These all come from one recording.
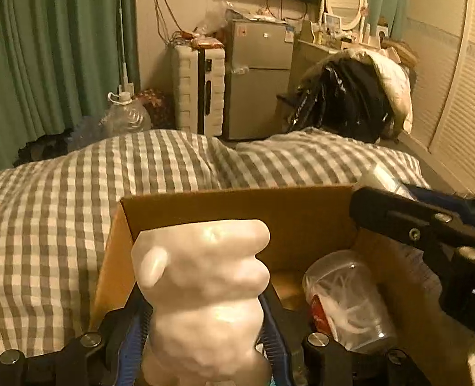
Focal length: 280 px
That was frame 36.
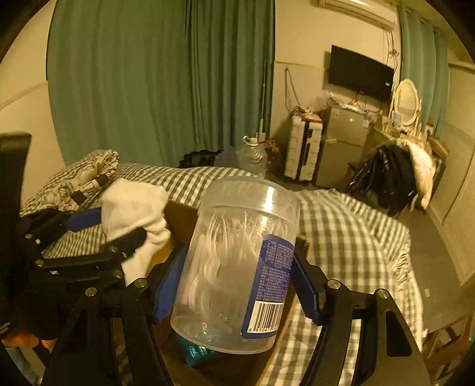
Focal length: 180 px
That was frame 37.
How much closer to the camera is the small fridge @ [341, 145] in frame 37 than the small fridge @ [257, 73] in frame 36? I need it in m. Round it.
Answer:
0.2 metres
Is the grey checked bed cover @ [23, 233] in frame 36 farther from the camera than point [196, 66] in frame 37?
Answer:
No
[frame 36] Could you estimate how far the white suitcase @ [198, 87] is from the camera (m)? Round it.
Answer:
Approximately 1.5 metres
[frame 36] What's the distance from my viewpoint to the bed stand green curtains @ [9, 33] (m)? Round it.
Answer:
Approximately 1.1 metres
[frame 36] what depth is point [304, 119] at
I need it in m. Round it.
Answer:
Approximately 1.1 metres
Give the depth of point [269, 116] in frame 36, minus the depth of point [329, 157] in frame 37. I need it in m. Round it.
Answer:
0.3 metres
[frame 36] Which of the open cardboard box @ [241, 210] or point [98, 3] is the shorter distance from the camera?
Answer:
The open cardboard box @ [241, 210]
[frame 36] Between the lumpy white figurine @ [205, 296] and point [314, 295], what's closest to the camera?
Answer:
The lumpy white figurine @ [205, 296]
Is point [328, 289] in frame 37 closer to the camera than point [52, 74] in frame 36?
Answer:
Yes
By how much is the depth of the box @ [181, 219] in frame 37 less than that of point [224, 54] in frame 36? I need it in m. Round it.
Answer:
1.2 metres
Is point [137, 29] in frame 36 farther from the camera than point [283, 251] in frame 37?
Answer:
Yes
